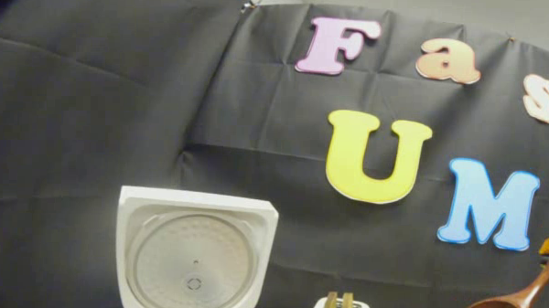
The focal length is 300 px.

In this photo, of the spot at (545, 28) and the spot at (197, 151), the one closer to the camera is the spot at (197, 151).
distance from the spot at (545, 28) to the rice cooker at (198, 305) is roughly 272.7 cm
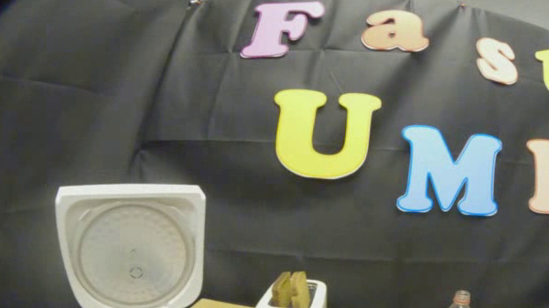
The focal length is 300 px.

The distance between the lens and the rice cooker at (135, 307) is 42.4 cm.
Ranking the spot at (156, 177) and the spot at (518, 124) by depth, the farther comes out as the spot at (156, 177).
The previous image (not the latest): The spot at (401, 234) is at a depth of 85.4 cm.
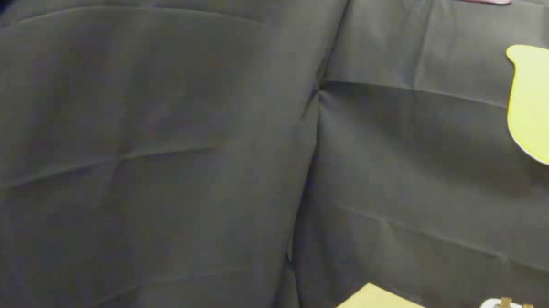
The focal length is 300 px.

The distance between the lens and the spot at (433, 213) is 56.0 cm.
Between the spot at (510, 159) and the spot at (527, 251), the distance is 23.2 cm.
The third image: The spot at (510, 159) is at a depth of 44.0 cm.
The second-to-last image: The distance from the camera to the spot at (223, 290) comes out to 96.6 cm.
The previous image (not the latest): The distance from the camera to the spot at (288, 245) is 93.5 cm.
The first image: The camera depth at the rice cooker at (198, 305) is 42.8 cm.
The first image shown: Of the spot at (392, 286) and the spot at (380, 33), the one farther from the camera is the spot at (380, 33).
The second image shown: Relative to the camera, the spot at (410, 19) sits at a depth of 97.9 cm.
